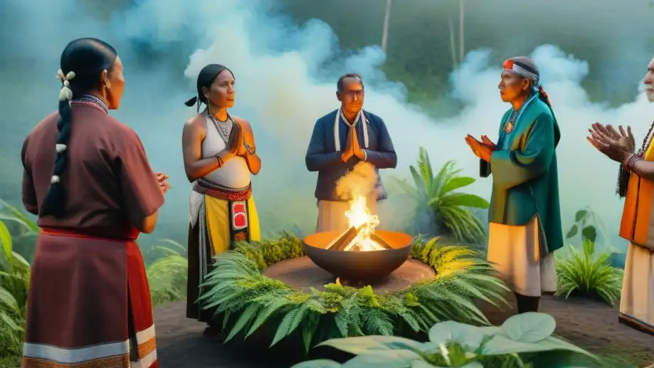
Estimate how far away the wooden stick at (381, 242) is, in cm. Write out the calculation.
Opposite edges: (371, 234), (390, 248)
True size ≈ 18.3 cm
Size in the image = √((390 − 371)² + (248 − 234)²) = 24 px
Focal length ≈ 570 px
Depth = focal length × true size / size in the image = 570 × 18.3 / 24 = 434.6 cm
